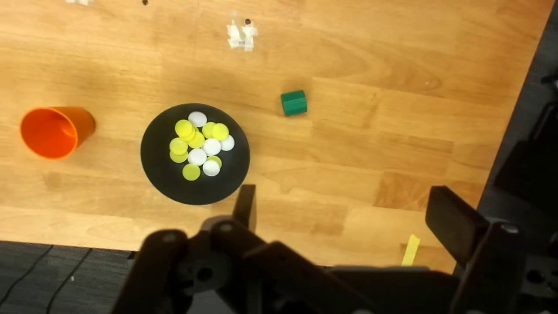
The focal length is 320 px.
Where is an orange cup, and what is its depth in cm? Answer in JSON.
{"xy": [56, 132], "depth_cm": 51.6}
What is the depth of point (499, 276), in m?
0.085
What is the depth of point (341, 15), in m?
0.525
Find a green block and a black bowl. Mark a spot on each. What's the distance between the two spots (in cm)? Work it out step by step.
Green block: pixel (294, 104), depth ~ 52.4 cm
Black bowl: pixel (158, 172), depth ~ 53.2 cm
Offset across the image ~ 25.1 cm
Depth offset = 53.2 - 52.4 = 0.8 cm
Distance = sqrt(offset across the image**2 + depth offset**2) = sqrt(25.1**2 + 0.8**2) = 25.1 cm
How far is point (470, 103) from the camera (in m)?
0.593
